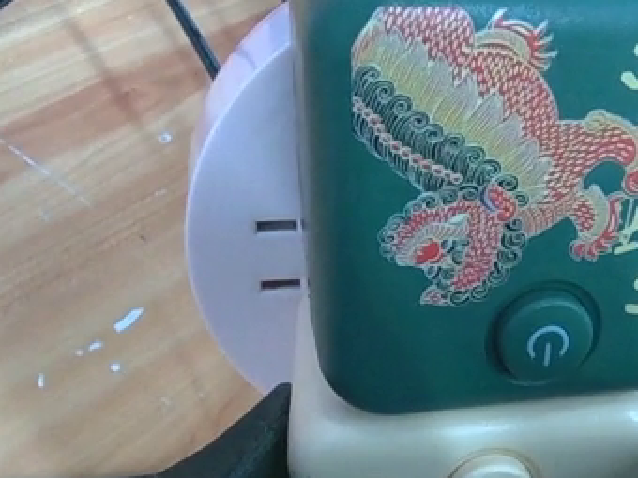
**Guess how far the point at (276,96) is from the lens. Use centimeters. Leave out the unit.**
16.3

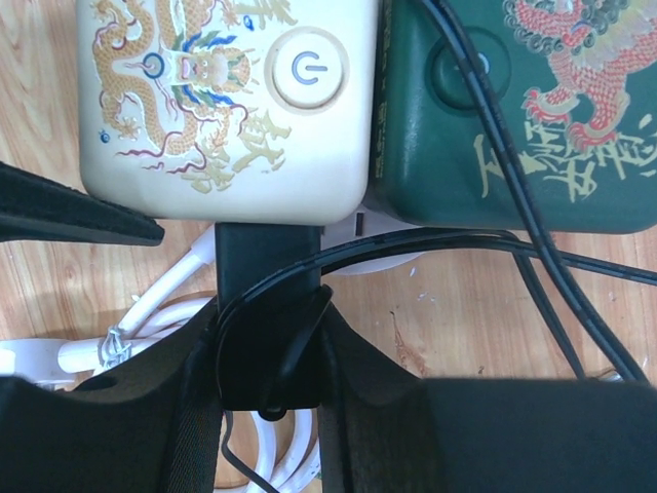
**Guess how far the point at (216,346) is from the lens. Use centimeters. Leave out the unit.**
10.1

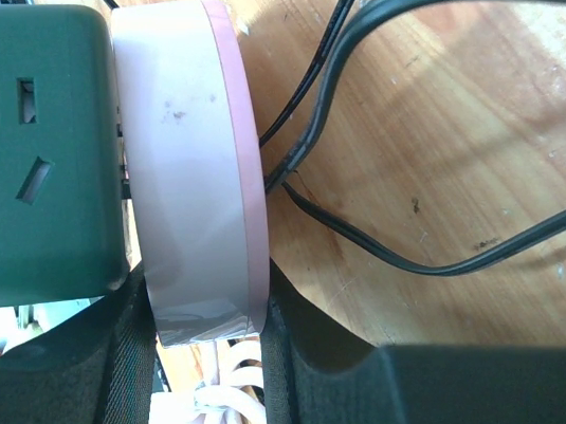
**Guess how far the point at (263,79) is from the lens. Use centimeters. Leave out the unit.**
15.3

